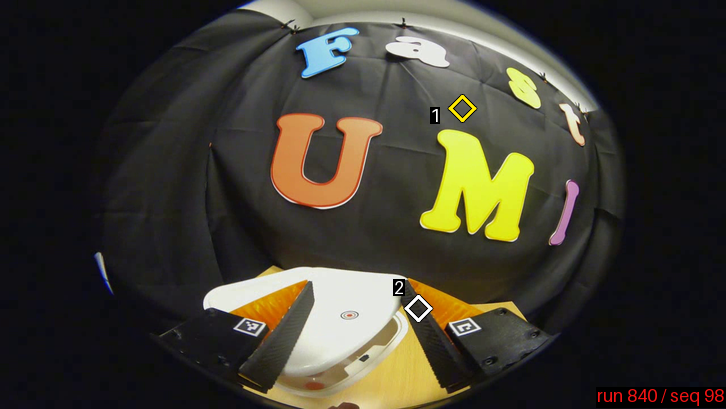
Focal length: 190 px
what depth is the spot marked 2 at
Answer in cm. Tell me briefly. Looks like 9.6 cm.
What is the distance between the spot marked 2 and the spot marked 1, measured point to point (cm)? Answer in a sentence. It's about 54.8 cm.
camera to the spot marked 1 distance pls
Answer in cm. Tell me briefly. 38.3 cm.
